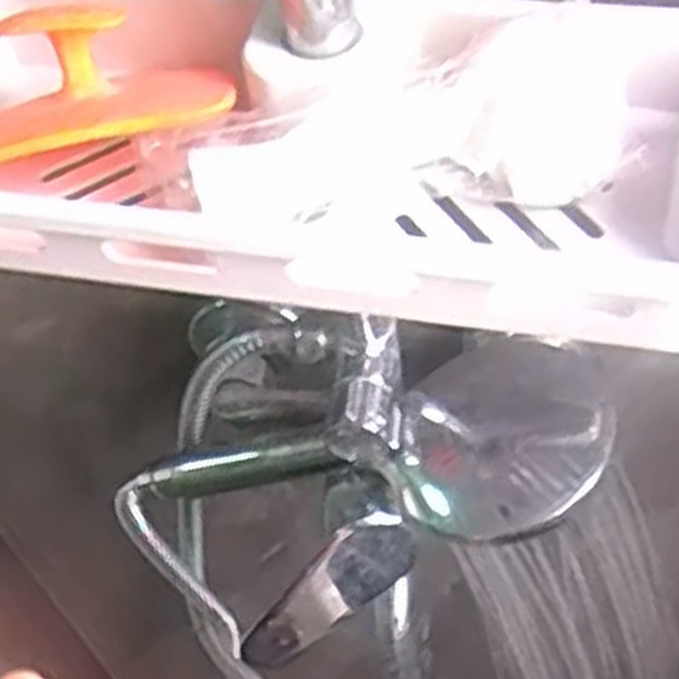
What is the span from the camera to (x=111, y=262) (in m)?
0.342

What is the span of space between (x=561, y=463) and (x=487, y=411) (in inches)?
1.62

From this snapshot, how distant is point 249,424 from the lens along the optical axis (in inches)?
21.23

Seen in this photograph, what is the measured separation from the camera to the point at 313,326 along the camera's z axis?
48.5cm

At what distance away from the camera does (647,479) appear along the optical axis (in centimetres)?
64.1

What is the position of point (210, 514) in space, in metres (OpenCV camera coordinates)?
(-0.092, 0.126, 0.768)

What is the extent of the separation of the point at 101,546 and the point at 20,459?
123 mm

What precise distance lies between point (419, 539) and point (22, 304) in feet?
0.933

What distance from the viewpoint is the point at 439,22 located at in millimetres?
369

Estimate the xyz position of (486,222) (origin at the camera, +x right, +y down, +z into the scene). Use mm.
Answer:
(46, -36, 341)

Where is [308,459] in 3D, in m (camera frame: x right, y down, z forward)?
(-0.014, 0.056, 0.500)

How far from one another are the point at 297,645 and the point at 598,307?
25.9 cm

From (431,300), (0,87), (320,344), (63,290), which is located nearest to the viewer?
(431,300)

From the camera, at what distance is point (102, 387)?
2.162ft

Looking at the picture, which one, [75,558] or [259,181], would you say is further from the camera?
[75,558]

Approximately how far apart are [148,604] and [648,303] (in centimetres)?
74.7

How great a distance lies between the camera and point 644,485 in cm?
64.3

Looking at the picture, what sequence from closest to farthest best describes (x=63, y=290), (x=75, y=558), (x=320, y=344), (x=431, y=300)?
(x=431, y=300)
(x=320, y=344)
(x=63, y=290)
(x=75, y=558)

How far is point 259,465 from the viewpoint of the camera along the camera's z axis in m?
0.518

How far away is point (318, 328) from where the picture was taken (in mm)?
481

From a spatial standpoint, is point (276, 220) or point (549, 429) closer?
point (276, 220)

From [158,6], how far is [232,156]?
0.091 metres
